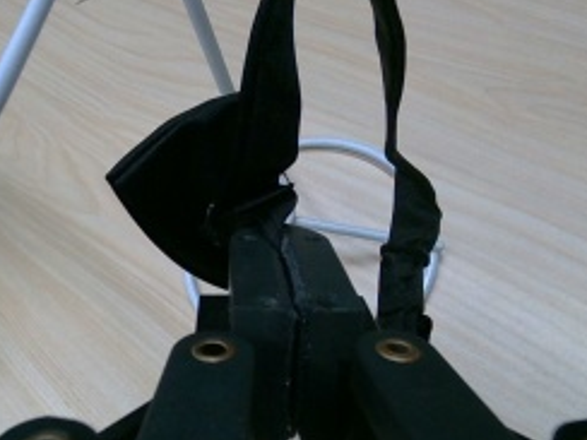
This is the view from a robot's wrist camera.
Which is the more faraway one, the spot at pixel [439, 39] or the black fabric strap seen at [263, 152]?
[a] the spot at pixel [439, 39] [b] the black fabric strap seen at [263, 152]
a
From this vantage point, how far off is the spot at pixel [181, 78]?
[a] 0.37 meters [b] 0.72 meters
a
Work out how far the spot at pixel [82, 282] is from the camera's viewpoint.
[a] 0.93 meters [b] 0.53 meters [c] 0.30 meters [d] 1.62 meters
c
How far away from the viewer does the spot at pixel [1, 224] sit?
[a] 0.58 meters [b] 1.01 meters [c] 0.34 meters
c
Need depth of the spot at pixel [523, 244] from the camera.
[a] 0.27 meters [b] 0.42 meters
a
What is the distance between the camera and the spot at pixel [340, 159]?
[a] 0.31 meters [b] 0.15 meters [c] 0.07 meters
a
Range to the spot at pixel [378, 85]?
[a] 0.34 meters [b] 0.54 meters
a
